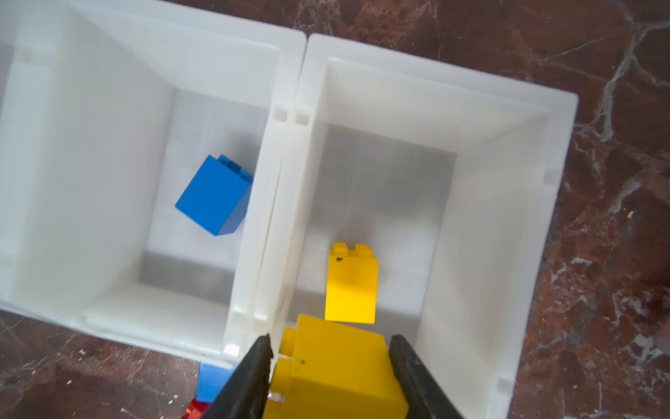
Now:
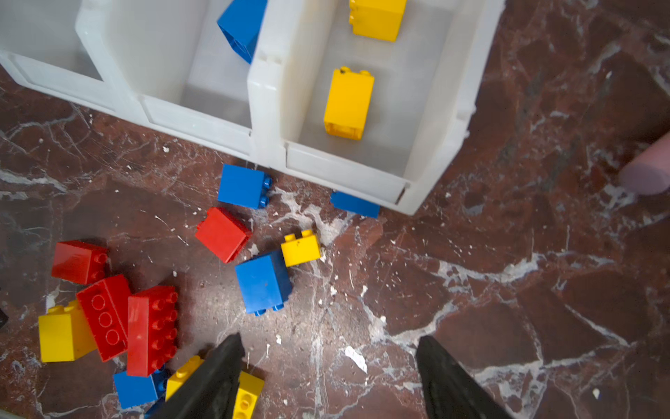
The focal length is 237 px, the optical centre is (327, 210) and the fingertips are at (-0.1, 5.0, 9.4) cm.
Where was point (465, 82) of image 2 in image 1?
[504, 343]
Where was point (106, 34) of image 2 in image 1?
[17, 293]
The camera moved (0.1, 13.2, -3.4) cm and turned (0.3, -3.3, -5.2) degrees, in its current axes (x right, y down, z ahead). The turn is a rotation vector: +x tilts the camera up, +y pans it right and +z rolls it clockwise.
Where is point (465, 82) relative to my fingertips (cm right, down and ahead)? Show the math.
Match in image 1: (504, 343)
Lens distortion: small
With the camera's turn undone = (504, 343) rotated by (-0.3, 3.3, 5.2) degrees = (513, 368)
Shift in y = 368 − 82 = 286 px
Pixels from centre = 368 − 210 = 158 px
Depth = (focal length × move down − pixels from centre × move ahead) ÷ shift = (237 × 13.2 − 158 × (-3.4)) ÷ 286 = (3128.4 − (-537.2)) ÷ 286 = 3665.6 ÷ 286 = 12.8 cm
Right of the camera ≈ 7.5 cm
Down from the camera ≈ -6.5 cm
From the fingertips = (right, down, depth) − fingertips = (7.5, -6.5, 12.8) − (-0.1, 5.0, 9.4) = (7.6, -11.5, 3.4) cm
Would the fingertips close on that exact spot? no
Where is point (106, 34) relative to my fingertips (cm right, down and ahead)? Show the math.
Match in image 1: (17, 293)
Lens distortion: small
With the camera's turn undone = (17, 293) rotated by (-0.3, 3.3, 5.2) degrees = (45, 263)
Shift in y = 263 − 34 = 229 px
Pixels from centre = 263 − 210 = 53 px
Depth = (focal length × move down − pixels from centre × move ahead) ÷ shift = (237 × 13.2 − 53 × (-3.4)) ÷ 229 = (3128.4 − (-180.2)) ÷ 229 = 3308.6 ÷ 229 = 14.4 cm
Right of the camera ≈ -13.5 cm
Down from the camera ≈ -10.0 cm
From the fingertips = (right, down, depth) − fingertips = (-13.5, -10.0, 14.4) − (-0.1, 5.0, 9.4) = (-13.4, -15.0, 5.0) cm
Would the fingertips close on that exact spot? no
